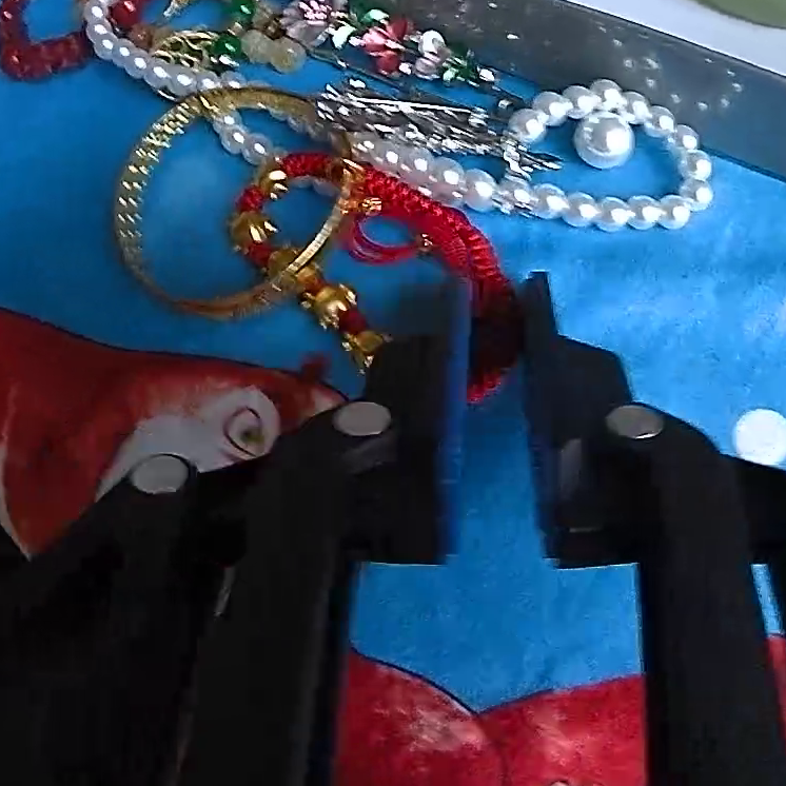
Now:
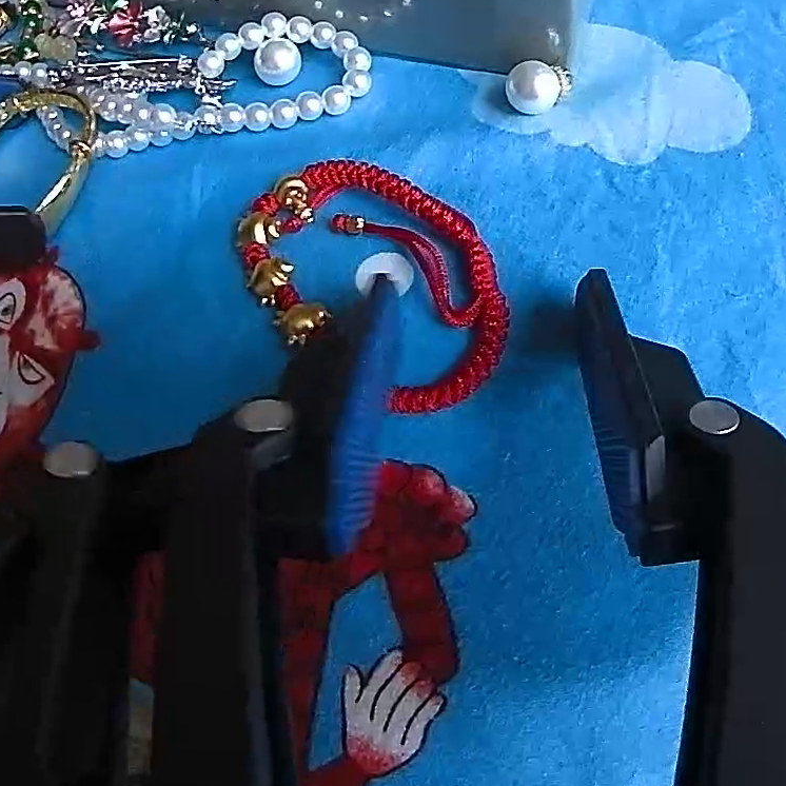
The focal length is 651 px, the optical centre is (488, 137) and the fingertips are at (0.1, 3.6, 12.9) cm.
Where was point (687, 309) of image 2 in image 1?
out of view
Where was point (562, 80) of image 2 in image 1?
out of view
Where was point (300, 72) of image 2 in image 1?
[628, 158]
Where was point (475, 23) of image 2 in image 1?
out of view
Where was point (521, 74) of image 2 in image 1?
out of view
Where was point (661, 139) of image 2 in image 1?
out of view
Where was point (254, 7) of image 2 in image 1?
[557, 61]
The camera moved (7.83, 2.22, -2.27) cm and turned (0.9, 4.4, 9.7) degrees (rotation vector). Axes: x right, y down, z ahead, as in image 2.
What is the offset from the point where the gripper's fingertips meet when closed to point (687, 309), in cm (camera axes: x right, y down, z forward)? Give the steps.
Match in image 1: out of view, so can't triangulate
Estimated depth ≈ 12.8 cm
Right of the camera ≈ 4.2 cm
Down from the camera ≈ 3.6 cm
Offset = (right, down, depth) - fingertips = (4.2, 3.6, 12.8) - (0.1, 3.6, 12.9) = (4.1, 0.0, -0.1) cm
Would the fingertips close on that exact spot? maybe
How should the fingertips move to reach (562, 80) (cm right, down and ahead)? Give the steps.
Match in image 1: out of view, so can't triangulate
Estimated depth ≈ 16.7 cm
Right of the camera = (x - centre x) · depth / focal length = (562 - 488) · 16.7 / 651 = 1.9 cm
Down from the camera = (y - centre y) · depth / focal length = (80 - 137) · 16.7 / 651 = -1.5 cm
Offset = (right, down, depth) - fingertips = (1.9, -1.5, 16.7) - (0.1, 3.6, 12.9) = (1.8, -5.1, 3.8) cm
Would the fingertips close on that exact spot? no
